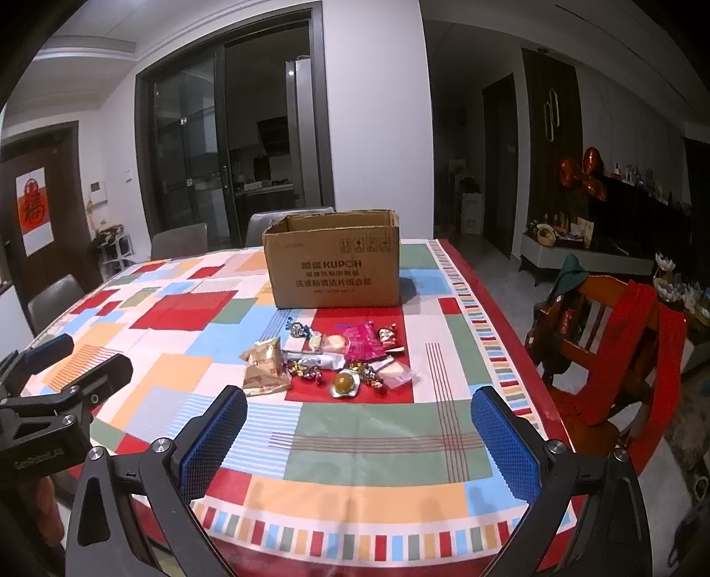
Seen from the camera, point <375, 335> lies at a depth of 0.39 m.
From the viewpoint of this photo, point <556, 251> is 1.88 m away.
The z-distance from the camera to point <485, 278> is 2.26 m.
